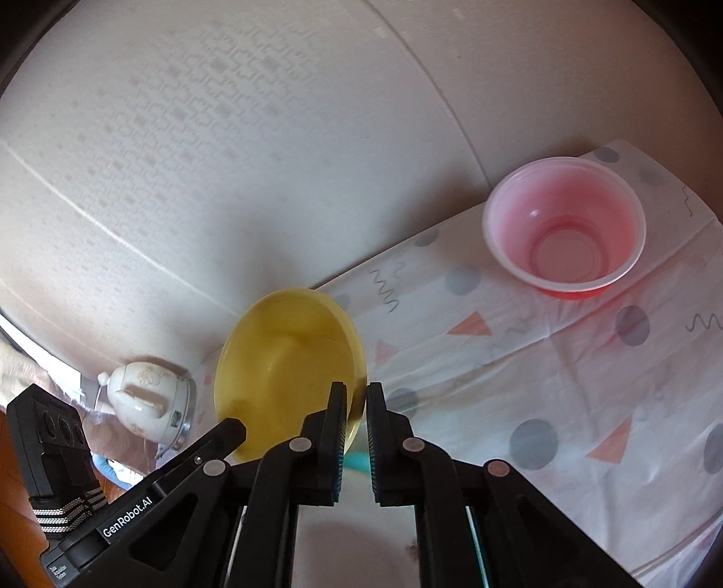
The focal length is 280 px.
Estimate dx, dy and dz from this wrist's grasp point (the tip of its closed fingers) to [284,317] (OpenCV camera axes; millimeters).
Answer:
(-48, -35, 50)

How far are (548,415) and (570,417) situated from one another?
0.01 metres

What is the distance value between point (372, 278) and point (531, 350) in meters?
0.18

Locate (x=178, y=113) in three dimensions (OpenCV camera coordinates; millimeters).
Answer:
(-171, -194, 172)

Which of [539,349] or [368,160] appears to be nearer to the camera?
[539,349]

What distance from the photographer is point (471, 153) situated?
0.778 ft

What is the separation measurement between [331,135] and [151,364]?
19.62 inches

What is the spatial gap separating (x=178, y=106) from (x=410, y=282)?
0.29 m

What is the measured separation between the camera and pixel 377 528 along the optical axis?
0.485 feet

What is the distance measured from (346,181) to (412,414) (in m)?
0.23

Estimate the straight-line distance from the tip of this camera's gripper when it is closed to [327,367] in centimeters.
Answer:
4.5

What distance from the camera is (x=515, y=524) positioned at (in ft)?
0.14

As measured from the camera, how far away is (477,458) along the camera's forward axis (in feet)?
0.46

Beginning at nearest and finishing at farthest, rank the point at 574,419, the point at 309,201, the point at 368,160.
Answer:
the point at 574,419 < the point at 368,160 < the point at 309,201

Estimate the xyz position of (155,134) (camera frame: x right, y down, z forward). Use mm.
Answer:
(-204, -183, 181)

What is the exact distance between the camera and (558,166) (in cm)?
13.5

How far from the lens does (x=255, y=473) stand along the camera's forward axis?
0.07m

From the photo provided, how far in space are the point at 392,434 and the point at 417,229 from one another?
0.27 meters

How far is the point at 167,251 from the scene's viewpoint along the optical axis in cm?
29.7

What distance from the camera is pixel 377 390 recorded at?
11.1cm

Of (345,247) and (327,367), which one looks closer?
(327,367)

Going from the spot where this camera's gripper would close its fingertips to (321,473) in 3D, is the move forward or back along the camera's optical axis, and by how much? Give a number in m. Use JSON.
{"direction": "back", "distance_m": 0.061}

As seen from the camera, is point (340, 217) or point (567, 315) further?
point (340, 217)

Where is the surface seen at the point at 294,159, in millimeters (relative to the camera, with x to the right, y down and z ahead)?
(-60, -152, 237)

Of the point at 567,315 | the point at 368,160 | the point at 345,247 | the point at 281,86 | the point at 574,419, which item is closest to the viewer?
the point at 574,419

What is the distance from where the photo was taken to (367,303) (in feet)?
0.90

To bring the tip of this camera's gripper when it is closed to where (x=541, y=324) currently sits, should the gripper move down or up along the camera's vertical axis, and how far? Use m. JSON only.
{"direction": "up", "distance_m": 0.030}
